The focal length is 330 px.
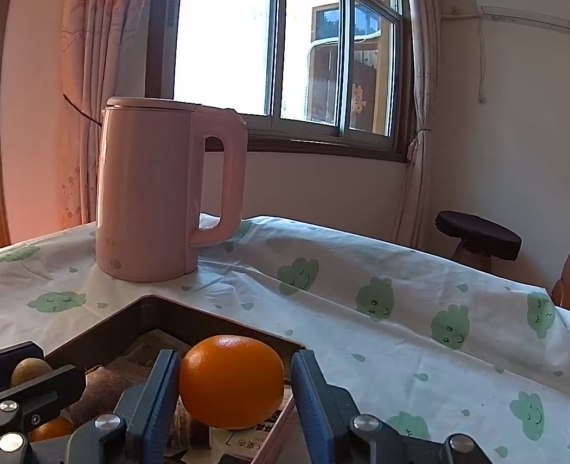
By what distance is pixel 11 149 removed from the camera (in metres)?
0.726

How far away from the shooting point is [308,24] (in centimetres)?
152.6

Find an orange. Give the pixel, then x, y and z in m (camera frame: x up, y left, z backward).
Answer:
(230,384), at (-0.050, 0.017, -0.100)

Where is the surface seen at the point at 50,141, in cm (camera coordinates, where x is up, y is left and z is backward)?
(29.9, 68.4, -79.5)

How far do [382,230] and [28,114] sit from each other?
2118mm

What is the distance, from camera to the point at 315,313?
0.348 meters

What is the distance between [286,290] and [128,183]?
219 mm

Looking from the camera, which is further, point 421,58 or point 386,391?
point 421,58

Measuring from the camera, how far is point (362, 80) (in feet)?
6.350

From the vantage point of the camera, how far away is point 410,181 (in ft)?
7.327

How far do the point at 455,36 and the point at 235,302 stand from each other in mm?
2725

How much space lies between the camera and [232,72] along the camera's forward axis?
1309 mm

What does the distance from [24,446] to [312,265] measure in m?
0.368

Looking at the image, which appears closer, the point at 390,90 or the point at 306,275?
the point at 306,275

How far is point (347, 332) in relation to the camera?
322 mm

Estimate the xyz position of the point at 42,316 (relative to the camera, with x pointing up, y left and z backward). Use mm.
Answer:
(-81, 245, -265)

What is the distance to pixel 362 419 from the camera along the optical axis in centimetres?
7.5

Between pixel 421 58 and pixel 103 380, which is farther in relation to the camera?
pixel 421 58
